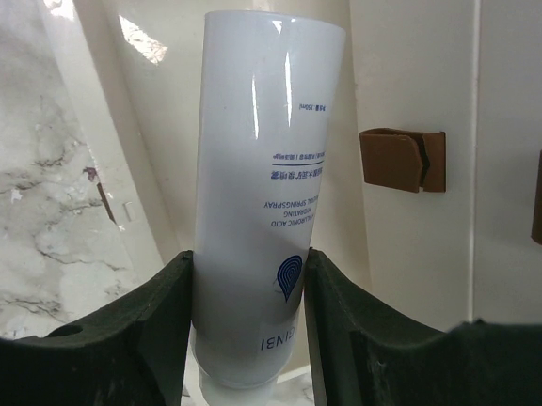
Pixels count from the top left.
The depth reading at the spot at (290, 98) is ten centimetres.
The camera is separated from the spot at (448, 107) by twelve centimetres.
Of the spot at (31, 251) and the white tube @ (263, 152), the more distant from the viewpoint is the spot at (31, 251).
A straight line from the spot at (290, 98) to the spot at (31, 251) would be twenty-one centimetres long.
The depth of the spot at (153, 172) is twenty-four centimetres.
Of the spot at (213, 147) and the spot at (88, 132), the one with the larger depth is the spot at (88, 132).
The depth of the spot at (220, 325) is thirteen centimetres.
